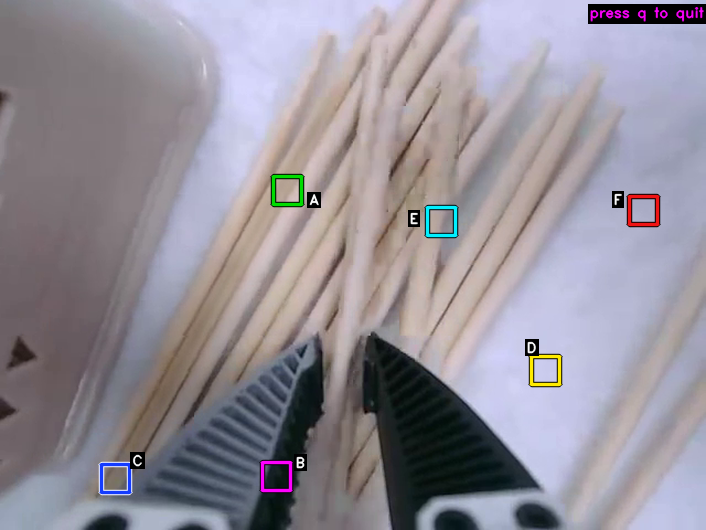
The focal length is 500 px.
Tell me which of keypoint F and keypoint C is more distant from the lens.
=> keypoint C
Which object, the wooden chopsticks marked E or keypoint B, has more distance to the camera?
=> the wooden chopsticks marked E
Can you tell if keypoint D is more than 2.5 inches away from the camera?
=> yes
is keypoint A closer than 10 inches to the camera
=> yes
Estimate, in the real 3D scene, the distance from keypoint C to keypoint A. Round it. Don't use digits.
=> four inches
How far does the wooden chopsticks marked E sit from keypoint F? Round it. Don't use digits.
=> two inches
